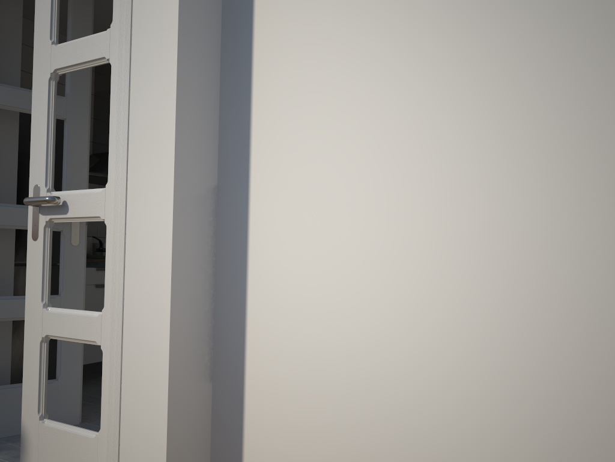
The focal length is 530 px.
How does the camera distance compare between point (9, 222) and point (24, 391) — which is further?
point (9, 222)

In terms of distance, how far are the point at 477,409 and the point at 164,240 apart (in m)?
1.03

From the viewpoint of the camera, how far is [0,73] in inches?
104

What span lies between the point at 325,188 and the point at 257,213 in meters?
0.26

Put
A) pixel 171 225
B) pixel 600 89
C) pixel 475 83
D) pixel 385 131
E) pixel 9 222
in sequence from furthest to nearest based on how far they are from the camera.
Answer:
pixel 9 222, pixel 171 225, pixel 385 131, pixel 475 83, pixel 600 89

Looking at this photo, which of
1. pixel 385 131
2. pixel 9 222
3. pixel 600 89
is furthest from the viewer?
pixel 9 222

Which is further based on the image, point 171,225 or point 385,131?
point 171,225

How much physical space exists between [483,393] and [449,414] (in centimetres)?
11

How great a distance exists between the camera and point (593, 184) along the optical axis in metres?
1.26

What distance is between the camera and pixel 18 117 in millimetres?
2721

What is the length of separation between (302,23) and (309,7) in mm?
52

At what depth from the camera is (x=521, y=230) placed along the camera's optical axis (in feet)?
4.39

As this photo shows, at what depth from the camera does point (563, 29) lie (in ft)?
4.28

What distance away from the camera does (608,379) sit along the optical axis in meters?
1.24

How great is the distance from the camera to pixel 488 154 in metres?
1.38

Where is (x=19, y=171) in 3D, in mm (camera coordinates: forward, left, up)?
(3101, 1678, 466)

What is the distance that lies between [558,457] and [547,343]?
0.89ft

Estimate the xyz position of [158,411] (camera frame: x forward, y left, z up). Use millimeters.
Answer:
(1643, 461, -491)

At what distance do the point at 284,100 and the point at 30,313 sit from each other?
129cm

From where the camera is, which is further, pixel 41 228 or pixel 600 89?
pixel 41 228

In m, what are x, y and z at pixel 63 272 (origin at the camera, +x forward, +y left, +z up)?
(2.70, 1.23, -0.10)

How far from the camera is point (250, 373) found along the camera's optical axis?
1731 millimetres

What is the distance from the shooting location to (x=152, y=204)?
5.51 ft
